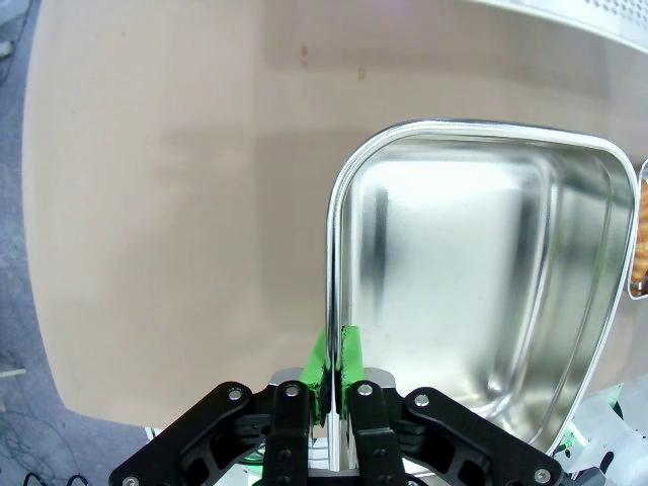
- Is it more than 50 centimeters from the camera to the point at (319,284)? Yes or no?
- No
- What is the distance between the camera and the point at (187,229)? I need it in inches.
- 13.3 inches.
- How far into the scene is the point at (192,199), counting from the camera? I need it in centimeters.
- It's about 33.2 centimeters away.
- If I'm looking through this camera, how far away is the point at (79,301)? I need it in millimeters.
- Estimated at 342 millimeters.
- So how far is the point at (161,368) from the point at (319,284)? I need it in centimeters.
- approx 20.2 centimeters
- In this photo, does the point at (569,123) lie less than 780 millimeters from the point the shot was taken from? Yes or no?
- Yes
